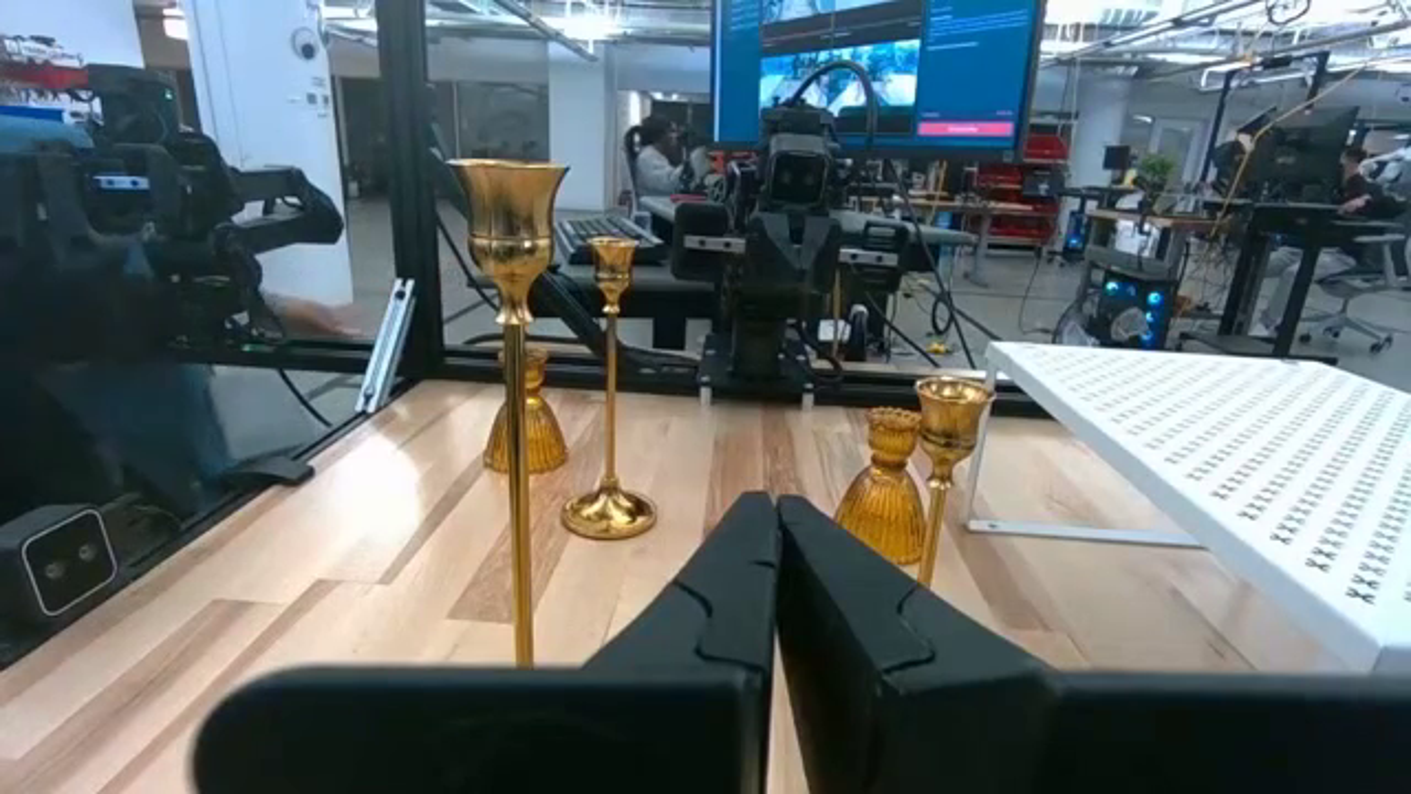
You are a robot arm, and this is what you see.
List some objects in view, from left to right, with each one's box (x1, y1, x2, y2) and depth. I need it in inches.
1. gold candlestick holder: [450, 159, 567, 666]; 7.5 in
2. gold candlestick holder: [483, 346, 569, 474]; 22.5 in
3. gold candlestick holder: [562, 238, 657, 540]; 19.3 in
4. large monitor: [712, 0, 1043, 159]; 38.9 in
5. gold candlestick holder: [833, 408, 926, 565]; 18.5 in
6. gold candlestick holder: [915, 377, 994, 587]; 11.2 in
7. white perforated metal rack: [988, 342, 1411, 673]; 11.2 in
8. large monitor: [1250, 106, 1358, 203]; 132.1 in
9. office chair: [1305, 234, 1411, 353]; 150.4 in

